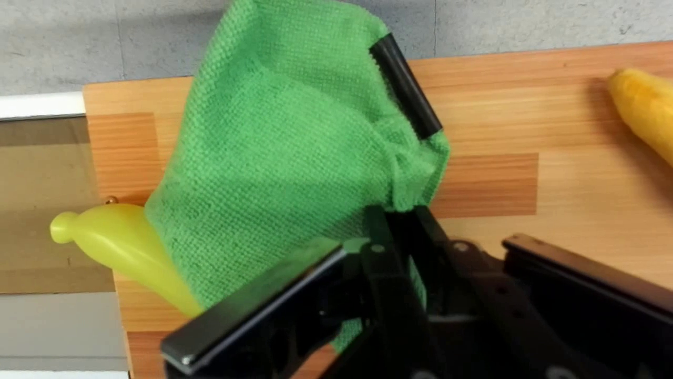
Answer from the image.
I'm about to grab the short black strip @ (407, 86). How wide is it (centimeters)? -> 1.2 centimeters
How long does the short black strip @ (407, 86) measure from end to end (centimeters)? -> 4.7 centimeters
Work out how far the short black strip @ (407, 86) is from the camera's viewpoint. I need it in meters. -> 0.167 meters
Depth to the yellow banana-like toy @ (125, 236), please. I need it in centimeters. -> 18.7 centimeters
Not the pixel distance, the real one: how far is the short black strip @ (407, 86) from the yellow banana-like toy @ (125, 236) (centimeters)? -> 15.0 centimeters
